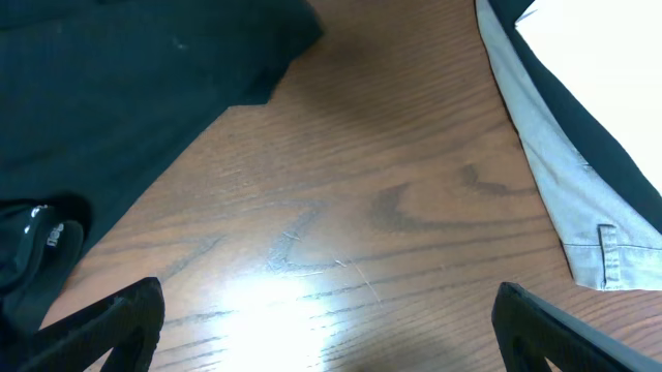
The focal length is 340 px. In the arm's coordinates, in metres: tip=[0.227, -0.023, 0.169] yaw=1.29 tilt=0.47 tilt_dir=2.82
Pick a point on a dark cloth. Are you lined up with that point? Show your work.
Dark cloth: pixel (605, 155)
Where the gripper would land: (323, 235)
Offset right in the image ≈ 0.207 m
Offset up in the image ≈ 0.065 m
Image right, in the arm's axes = (cos(yaw), sin(yaw)) = (cos(1.29), sin(1.29)) = (0.277, 0.961)
Image up, in the arm's axes = (-sin(yaw), cos(yaw)) = (-0.961, 0.277)
Move = offset right · image right + offset up · image up = 0.207 · (0.277, 0.961) + 0.065 · (-0.961, 0.277) = (-0.005, 0.217) m
New position = tip + move = (0.227, -0.023) + (-0.005, 0.217) = (0.222, 0.194) m
Distance to move = √((-0.005)² + 0.217²) = 0.217 m
Lined up (within 0.02 m)? 0.217 ≥ 0.02, so no
